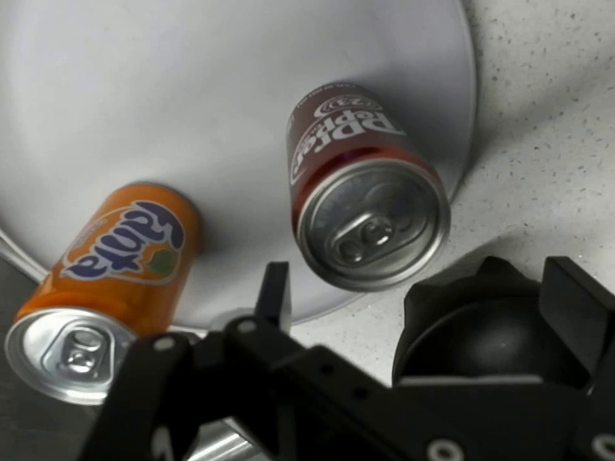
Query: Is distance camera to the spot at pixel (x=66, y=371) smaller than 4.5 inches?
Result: No.
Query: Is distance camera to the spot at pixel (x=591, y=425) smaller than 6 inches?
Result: Yes.
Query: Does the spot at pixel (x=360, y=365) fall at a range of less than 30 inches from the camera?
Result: Yes.
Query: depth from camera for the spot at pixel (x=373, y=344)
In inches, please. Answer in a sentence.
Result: The spot at pixel (x=373, y=344) appears at a camera distance of 13.2 inches.
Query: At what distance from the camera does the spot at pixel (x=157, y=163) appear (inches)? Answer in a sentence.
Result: From where the picture was taken, the spot at pixel (x=157, y=163) is about 10.1 inches away.
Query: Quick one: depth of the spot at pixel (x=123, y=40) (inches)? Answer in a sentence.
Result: From the lens, the spot at pixel (x=123, y=40) is about 8.9 inches away.
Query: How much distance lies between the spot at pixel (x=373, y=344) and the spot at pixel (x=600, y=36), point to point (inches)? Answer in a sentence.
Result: The distance of the spot at pixel (x=373, y=344) from the spot at pixel (x=600, y=36) is about 9.2 inches.
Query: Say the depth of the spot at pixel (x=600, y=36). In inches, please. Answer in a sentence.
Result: The distance between the lens and the spot at pixel (x=600, y=36) is 9.1 inches.
